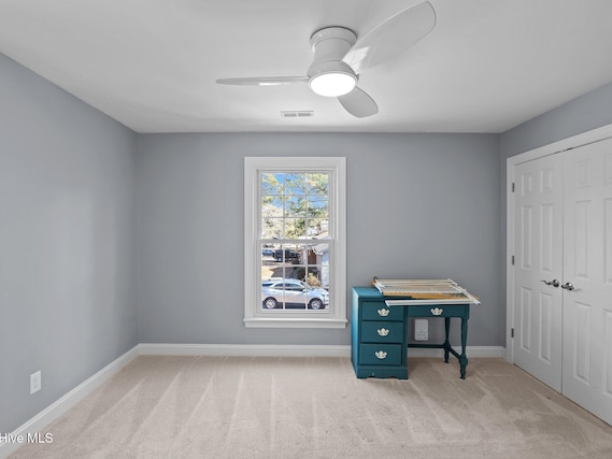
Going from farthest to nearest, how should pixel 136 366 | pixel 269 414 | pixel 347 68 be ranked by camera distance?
pixel 136 366 → pixel 269 414 → pixel 347 68

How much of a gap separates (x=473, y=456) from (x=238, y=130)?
341cm

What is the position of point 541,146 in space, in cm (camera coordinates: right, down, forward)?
(212, -75, 325)

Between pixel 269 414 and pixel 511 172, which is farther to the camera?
pixel 511 172

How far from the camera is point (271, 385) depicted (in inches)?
124

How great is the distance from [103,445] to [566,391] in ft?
11.5

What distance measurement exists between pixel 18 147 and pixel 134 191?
5.31 feet

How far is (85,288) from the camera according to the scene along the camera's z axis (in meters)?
2.97

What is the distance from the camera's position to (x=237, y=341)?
12.8 ft

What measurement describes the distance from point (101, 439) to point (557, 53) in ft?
12.3

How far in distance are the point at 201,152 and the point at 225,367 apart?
2273 millimetres

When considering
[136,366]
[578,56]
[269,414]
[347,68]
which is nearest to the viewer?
[347,68]

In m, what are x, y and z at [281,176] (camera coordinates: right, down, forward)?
(-0.28, -0.59, 3.96)

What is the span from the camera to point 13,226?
2182 millimetres

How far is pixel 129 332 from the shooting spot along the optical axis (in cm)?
372

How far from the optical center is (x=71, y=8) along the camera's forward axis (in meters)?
1.63

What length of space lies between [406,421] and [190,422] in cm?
155

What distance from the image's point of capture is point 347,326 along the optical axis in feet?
12.8

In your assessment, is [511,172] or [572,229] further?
[511,172]

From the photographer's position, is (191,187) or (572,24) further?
(191,187)

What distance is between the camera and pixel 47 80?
248 cm

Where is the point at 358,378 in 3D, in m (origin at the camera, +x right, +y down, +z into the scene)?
(0.49, 1.38, 3.31)

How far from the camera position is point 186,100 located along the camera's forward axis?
2858 mm
